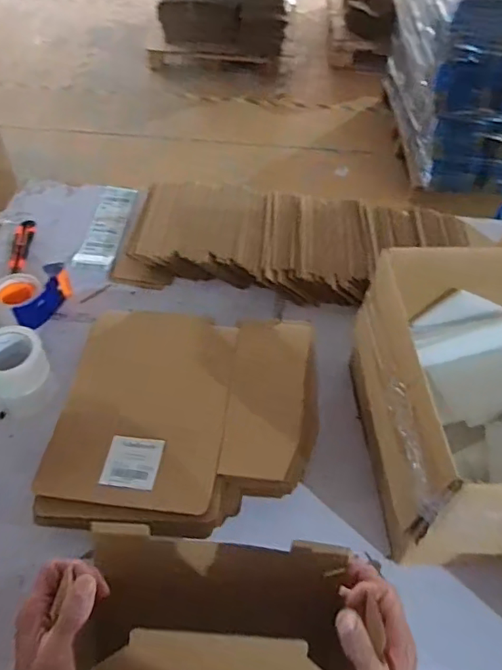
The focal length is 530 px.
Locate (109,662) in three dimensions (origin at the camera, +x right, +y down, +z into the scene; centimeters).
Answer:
(-11.8, 27.2, 43.0)

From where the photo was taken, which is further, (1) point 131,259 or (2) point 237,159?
(2) point 237,159

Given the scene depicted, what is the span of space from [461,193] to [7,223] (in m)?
2.23

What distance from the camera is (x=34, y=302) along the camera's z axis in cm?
104.7

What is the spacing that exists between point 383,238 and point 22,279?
2.544ft

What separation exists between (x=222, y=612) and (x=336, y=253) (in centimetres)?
76.8

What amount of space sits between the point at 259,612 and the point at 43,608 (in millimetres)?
216

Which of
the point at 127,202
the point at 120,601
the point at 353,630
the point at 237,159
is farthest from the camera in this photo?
the point at 237,159

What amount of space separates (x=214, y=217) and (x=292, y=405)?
1.864 ft

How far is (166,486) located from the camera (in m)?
0.76

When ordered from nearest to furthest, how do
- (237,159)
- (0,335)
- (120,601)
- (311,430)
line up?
(120,601) → (311,430) → (0,335) → (237,159)

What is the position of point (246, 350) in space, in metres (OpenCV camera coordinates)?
(-0.008, 0.027, 0.913)

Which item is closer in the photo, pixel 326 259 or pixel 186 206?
pixel 326 259

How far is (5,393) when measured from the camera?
879 millimetres

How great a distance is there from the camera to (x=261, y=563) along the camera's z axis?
549 mm

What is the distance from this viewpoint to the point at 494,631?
43.75 inches

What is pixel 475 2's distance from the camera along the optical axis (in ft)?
6.89

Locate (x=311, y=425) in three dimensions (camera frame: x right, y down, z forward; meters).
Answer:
(0.092, 0.140, 0.814)

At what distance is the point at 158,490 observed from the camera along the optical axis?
753 millimetres

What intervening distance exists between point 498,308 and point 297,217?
475 millimetres

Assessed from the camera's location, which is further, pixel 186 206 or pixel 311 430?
pixel 186 206

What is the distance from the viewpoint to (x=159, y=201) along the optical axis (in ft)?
4.11

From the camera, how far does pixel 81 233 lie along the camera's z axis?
4.296 feet
